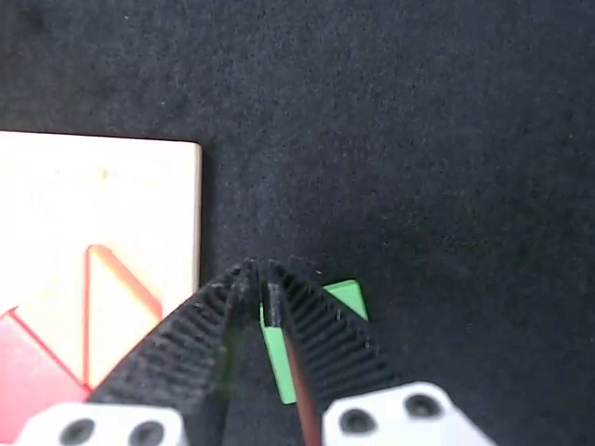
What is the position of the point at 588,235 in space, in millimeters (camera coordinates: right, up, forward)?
(108, -7, 155)

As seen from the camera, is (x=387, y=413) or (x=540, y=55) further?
(x=540, y=55)

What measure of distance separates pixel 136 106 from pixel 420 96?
0.333 ft

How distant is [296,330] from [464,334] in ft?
0.275

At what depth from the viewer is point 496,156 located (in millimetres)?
153

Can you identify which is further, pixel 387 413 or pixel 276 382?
pixel 276 382

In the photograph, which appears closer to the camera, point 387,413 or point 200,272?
point 387,413

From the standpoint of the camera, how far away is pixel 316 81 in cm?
15.1

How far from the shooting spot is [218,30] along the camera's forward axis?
0.150 meters

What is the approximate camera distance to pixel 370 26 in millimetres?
150

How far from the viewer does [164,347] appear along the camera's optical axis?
0.316ft

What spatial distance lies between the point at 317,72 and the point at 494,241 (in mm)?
89

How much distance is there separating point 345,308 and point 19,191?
0.123 meters

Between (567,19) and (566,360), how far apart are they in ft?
0.409

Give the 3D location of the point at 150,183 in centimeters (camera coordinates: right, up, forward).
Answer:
(-5.0, 1.2, 14.8)

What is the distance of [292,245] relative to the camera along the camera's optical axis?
154 millimetres

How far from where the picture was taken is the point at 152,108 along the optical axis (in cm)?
15.1

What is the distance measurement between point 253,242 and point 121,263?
47mm

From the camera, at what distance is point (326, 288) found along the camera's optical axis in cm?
15.0

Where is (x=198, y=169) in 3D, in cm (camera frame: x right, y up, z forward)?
(-3.2, 1.6, 14.6)

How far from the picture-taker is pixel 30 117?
0.498 feet
